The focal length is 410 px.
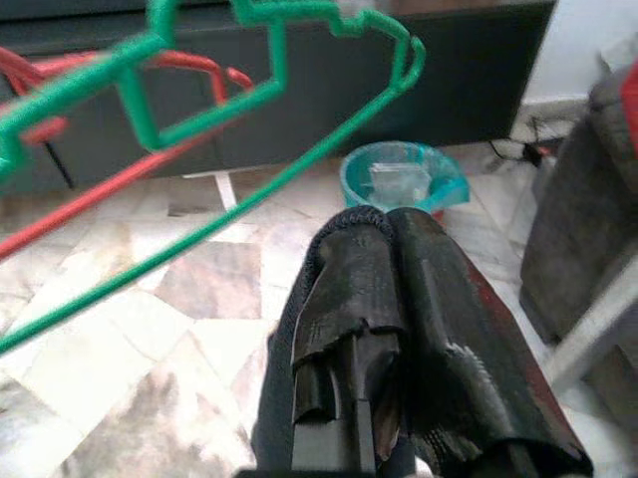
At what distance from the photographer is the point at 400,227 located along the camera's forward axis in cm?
8.5

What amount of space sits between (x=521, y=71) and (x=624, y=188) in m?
0.46

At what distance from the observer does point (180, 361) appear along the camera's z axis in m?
0.87

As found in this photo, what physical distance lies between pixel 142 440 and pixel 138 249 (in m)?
0.53

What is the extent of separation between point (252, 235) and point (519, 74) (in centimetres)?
78.1

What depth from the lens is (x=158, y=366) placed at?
0.87m

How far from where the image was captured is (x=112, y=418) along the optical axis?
31.25 inches

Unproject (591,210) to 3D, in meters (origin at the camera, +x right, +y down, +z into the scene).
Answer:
(0.438, -0.038, 0.646)

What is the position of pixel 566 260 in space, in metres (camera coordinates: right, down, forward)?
(0.446, 0.048, 0.724)

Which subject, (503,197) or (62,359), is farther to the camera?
(503,197)

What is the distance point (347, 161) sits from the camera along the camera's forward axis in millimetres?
920

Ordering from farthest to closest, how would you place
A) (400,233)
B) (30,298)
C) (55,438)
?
1. (30,298)
2. (55,438)
3. (400,233)

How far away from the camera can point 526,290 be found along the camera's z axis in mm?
875

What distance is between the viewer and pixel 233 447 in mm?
744

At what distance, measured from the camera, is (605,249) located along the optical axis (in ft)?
2.04

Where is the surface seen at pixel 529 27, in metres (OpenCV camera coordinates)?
(0.446, -0.439, 0.851)

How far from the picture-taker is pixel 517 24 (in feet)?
2.77

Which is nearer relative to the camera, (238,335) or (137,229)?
(238,335)

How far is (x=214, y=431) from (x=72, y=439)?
0.28 m

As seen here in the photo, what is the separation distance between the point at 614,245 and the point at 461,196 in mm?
284

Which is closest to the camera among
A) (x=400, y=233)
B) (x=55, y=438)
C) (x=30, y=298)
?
(x=400, y=233)

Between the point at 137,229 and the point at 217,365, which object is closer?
the point at 217,365

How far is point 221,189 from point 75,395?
60.2cm
